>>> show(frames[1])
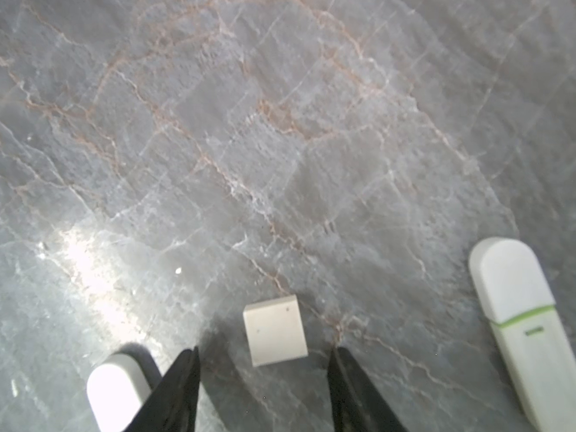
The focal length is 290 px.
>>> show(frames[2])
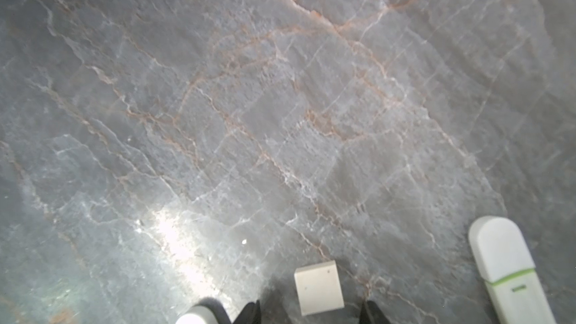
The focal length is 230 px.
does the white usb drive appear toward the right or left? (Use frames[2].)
right
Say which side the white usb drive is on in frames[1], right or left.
right
